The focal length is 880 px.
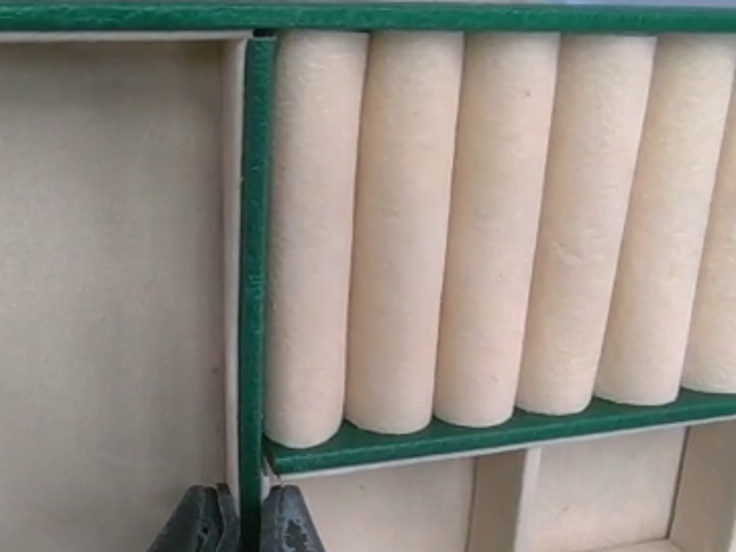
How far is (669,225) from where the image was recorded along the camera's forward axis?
14.8 cm

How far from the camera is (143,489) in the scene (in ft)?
0.474

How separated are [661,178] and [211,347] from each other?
77 millimetres

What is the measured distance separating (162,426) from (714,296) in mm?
97

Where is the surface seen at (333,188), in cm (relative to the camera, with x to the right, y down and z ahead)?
(-0.5, -1.2, 12.6)

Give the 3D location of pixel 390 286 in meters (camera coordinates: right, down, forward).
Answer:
(0.003, 0.002, 0.134)

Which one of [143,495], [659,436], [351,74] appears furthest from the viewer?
[659,436]

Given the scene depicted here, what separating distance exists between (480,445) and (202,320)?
0.050 metres

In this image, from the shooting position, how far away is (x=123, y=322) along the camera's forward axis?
134 millimetres

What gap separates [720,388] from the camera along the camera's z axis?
16.1 centimetres

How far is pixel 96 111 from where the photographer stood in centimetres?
12.4

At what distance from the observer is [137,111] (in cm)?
12.6

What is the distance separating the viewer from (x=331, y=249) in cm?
12.9

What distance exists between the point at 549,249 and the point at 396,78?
1.52 inches

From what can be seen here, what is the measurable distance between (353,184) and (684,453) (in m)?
0.099

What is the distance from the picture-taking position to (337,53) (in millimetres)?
121

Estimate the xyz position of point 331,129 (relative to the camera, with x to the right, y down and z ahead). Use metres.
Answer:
(-0.005, -0.020, 0.124)

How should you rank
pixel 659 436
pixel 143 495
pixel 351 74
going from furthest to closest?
pixel 659 436, pixel 143 495, pixel 351 74

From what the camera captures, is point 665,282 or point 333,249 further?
point 665,282

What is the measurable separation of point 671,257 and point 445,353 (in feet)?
0.134

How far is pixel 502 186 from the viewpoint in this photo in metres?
0.135

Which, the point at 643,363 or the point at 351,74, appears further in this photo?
the point at 643,363

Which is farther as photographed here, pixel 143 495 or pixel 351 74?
pixel 143 495
